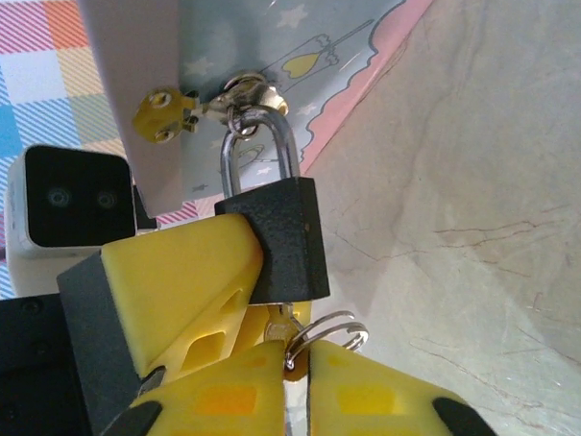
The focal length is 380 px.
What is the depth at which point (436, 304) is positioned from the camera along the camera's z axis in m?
0.115

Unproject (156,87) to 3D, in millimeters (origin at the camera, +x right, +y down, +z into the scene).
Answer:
(-30, -29, 84)

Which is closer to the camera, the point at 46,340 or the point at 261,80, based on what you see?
the point at 261,80

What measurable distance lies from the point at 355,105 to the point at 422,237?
50 mm

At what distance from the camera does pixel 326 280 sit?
0.283 ft

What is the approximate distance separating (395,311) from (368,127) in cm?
6.7

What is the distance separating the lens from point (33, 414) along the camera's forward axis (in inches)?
4.20

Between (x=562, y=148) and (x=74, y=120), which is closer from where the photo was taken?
(x=562, y=148)

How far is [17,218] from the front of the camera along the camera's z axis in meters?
0.137

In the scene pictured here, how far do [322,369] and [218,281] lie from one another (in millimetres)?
29

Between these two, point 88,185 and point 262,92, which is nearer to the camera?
point 262,92

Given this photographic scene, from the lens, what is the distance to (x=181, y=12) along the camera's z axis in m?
0.070

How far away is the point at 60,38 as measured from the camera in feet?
2.189

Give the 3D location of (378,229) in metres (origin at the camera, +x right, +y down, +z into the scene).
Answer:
(0.031, 0.004, 0.134)

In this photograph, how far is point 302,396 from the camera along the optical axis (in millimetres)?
295

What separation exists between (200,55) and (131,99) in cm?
1.9

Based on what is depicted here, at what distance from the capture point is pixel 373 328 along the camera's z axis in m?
0.157

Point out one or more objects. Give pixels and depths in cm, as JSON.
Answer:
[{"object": "key", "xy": [278, 324], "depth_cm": 9.7}, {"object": "padlock", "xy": [280, 237], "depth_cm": 8.8}, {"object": "pale blue tin", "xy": [304, 35], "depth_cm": 8.9}]
